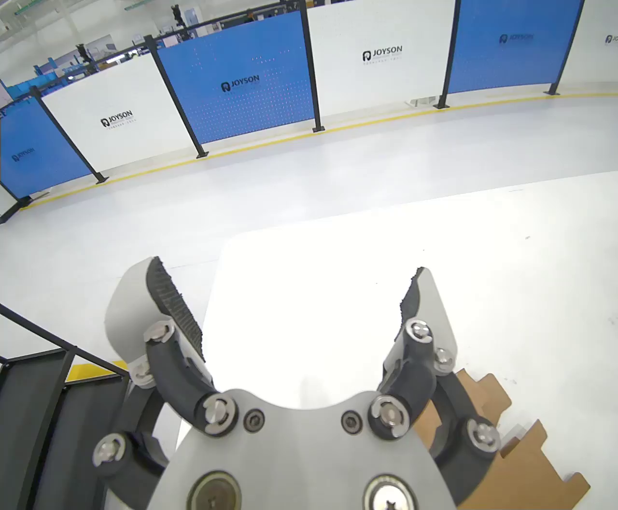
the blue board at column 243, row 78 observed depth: 85 inches.
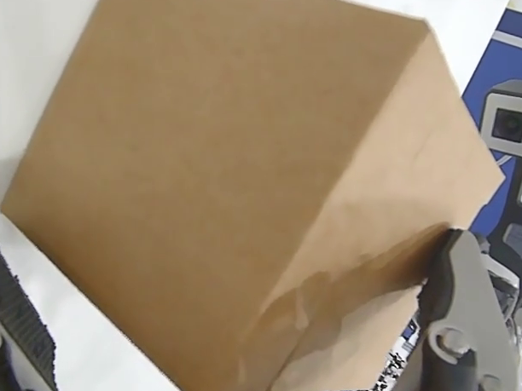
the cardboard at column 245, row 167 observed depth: 3 inches.
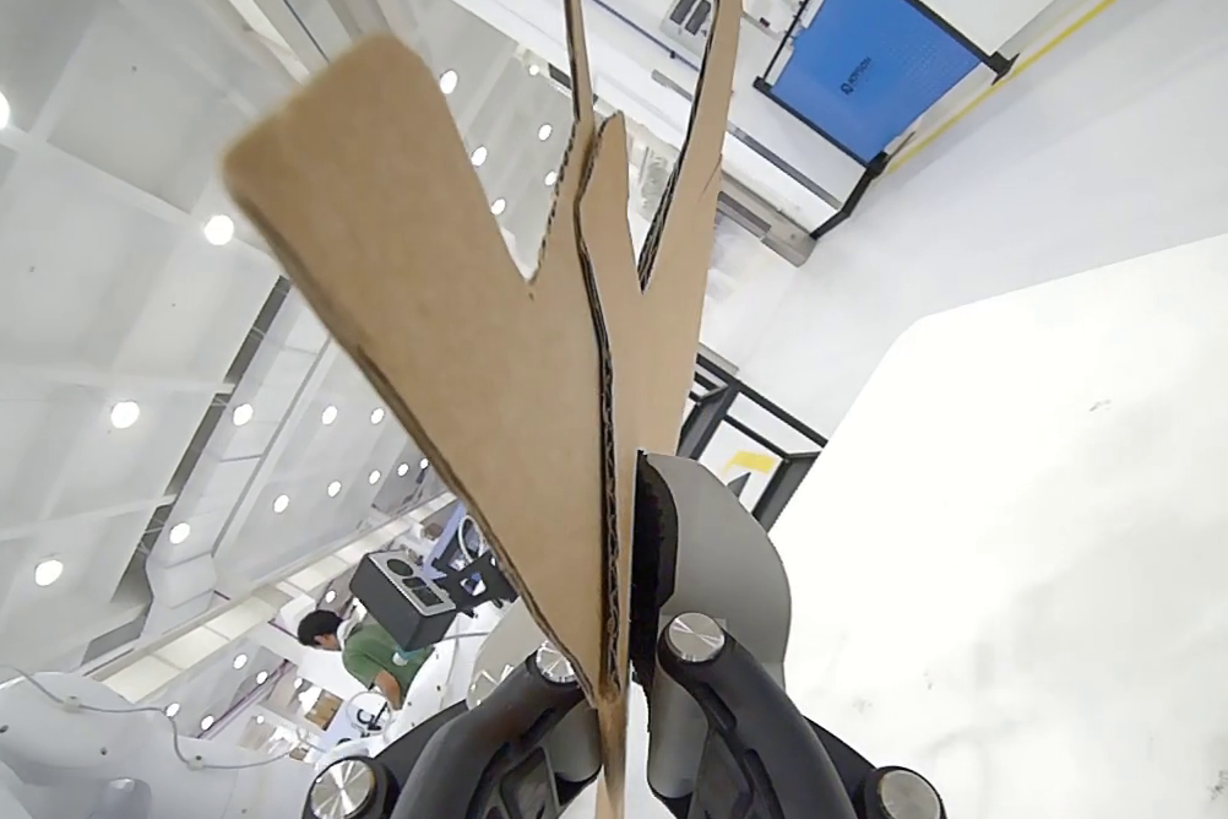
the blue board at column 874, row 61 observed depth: 120 inches.
